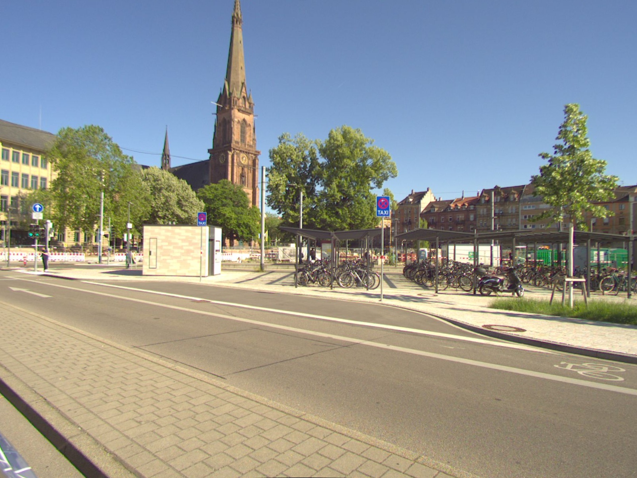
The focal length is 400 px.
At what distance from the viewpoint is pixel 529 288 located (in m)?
18.7

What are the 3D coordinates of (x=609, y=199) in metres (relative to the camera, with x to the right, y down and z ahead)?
(7.77, -1.02, 10.90)

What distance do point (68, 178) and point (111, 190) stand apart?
669 centimetres

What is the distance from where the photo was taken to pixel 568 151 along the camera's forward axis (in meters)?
11.9

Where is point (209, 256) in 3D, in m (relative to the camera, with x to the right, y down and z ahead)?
(-6.45, 1.00, 23.18)

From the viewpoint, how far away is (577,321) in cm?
947

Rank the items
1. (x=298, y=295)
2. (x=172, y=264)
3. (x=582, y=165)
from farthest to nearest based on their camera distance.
(x=172, y=264)
(x=298, y=295)
(x=582, y=165)

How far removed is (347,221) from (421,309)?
46.8 metres

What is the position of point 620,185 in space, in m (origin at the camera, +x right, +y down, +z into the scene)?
(8.87, -1.52, 11.98)

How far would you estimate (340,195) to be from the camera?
5936cm

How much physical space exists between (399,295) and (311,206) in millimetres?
48036

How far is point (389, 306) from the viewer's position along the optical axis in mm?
11251

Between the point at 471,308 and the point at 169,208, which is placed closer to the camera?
the point at 471,308

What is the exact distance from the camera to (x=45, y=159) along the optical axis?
61901 millimetres

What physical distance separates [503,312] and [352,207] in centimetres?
4765

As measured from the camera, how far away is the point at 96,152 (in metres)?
61.8

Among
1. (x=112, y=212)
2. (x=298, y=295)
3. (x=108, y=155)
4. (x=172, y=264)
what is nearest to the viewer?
(x=298, y=295)

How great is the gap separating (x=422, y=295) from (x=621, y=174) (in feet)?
24.0

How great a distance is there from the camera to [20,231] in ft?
222

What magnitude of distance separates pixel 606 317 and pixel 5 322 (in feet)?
42.8

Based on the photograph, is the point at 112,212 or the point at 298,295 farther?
the point at 112,212

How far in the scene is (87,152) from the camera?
59692mm

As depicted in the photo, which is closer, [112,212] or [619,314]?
[619,314]
